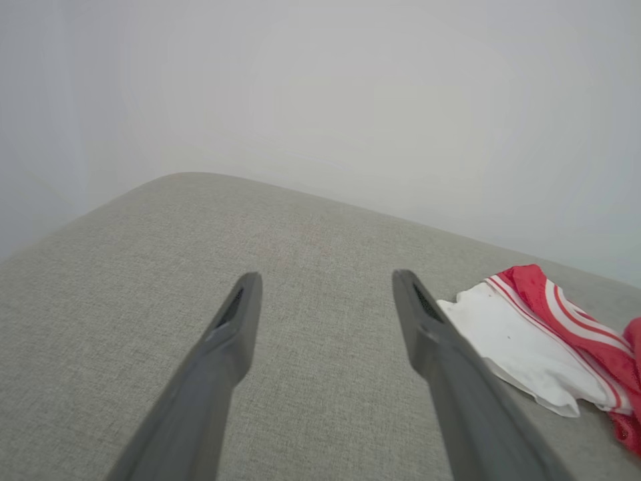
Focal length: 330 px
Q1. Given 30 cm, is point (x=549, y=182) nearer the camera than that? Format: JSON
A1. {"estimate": false}

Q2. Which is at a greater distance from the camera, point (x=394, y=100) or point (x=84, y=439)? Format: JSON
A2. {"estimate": "point (x=394, y=100)"}

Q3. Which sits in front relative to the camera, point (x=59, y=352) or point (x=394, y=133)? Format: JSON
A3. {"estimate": "point (x=59, y=352)"}

